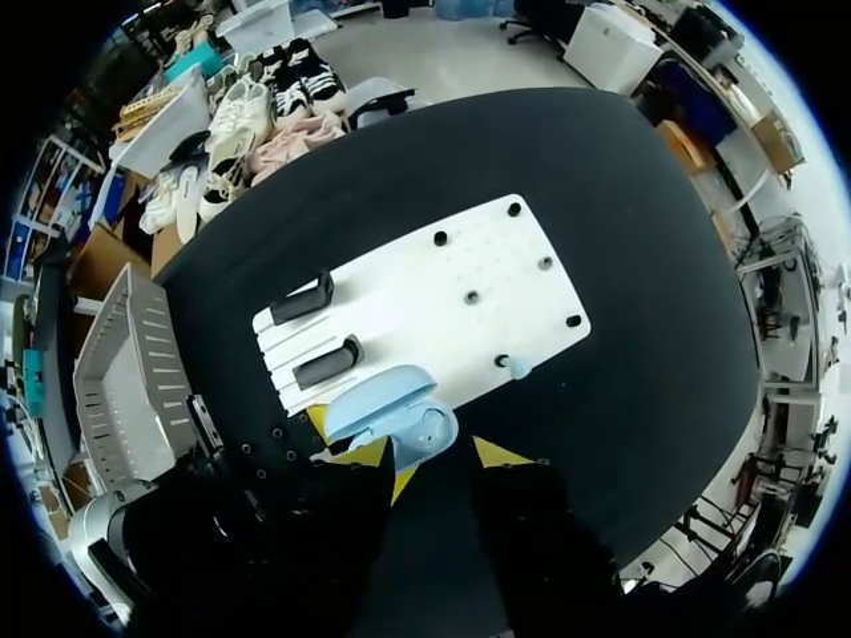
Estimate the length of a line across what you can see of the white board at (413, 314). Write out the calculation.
Real size ~ 15.7 cm
Edge pixels: (382, 248), (456, 406)
Apparent size = sqrt((456 - 382)**2 + (406 - 248)**2) = 174 px
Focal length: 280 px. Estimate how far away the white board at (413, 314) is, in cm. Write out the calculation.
Distance from the camera = focal length * real size / apparent size = 280 * 15.7 / 174 = 25.3 cm
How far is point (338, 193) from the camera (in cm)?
25.9
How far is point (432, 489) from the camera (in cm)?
23.8
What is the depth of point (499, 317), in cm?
24.2
